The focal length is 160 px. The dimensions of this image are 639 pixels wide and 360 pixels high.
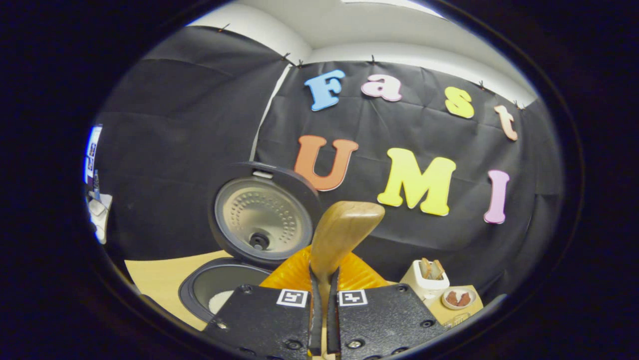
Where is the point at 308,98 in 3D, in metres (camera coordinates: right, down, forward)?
(-0.075, -0.569, 0.825)

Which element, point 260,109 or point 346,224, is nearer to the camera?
point 346,224

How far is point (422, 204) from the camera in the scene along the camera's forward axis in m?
0.628

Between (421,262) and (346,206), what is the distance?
0.572 metres

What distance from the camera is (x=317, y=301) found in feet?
0.216

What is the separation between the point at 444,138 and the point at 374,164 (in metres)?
0.428

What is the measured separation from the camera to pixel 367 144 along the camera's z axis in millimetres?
751

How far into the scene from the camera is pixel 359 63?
769mm

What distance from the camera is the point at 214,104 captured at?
0.739 m

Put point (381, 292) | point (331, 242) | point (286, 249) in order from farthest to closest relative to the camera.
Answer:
point (286, 249)
point (331, 242)
point (381, 292)

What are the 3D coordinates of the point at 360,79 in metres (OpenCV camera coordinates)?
(0.240, -0.717, 0.768)

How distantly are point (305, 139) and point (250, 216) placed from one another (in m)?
0.614

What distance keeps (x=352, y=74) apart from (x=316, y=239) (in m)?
1.085

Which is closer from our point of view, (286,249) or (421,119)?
(286,249)

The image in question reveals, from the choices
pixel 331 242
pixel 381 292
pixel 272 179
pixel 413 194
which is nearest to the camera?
pixel 381 292

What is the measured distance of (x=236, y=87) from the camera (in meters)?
0.822

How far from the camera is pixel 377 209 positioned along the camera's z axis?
91 millimetres

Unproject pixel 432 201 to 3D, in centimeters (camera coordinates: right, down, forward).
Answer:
(51.8, 9.5, 61.0)

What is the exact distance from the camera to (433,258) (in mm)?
541

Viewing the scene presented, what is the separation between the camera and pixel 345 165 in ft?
2.483

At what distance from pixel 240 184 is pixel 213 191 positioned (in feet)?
0.192

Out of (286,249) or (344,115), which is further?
(344,115)

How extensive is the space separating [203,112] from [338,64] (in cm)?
94.1
